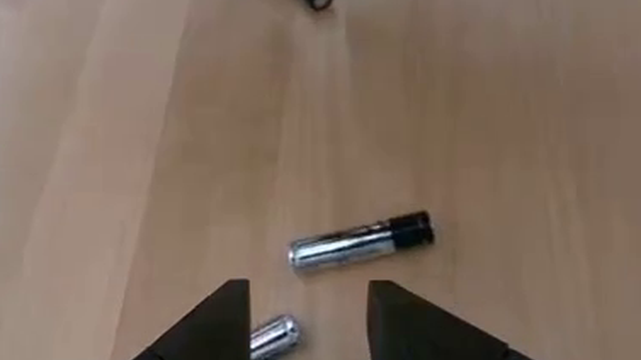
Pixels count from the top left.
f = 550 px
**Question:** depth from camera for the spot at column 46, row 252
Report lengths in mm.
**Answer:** 190 mm

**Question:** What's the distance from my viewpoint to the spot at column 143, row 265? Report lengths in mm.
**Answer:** 180 mm

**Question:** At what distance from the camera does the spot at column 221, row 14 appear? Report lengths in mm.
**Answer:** 231 mm

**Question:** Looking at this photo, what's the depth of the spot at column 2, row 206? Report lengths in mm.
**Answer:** 205 mm

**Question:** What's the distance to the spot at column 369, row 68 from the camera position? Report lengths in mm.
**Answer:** 202 mm

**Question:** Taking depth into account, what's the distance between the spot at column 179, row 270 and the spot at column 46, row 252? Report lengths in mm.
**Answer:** 55 mm

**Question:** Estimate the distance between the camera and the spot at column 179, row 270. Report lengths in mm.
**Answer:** 177 mm

